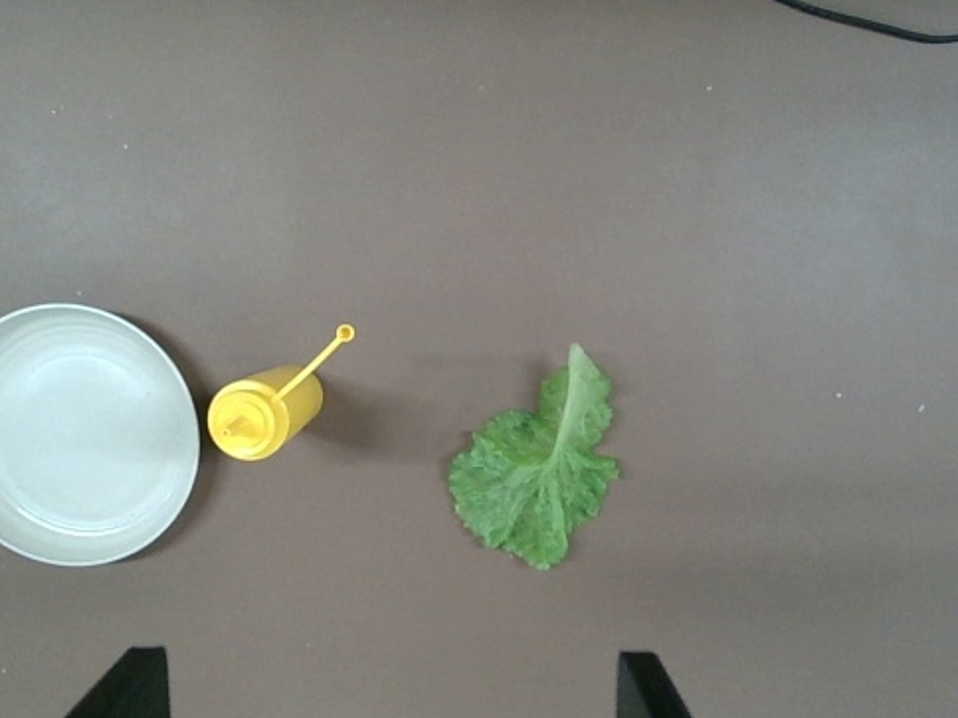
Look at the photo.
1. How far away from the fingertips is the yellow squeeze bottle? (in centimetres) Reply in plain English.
Distance is 29.0 centimetres.
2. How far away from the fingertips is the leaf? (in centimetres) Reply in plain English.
Distance is 41.3 centimetres.
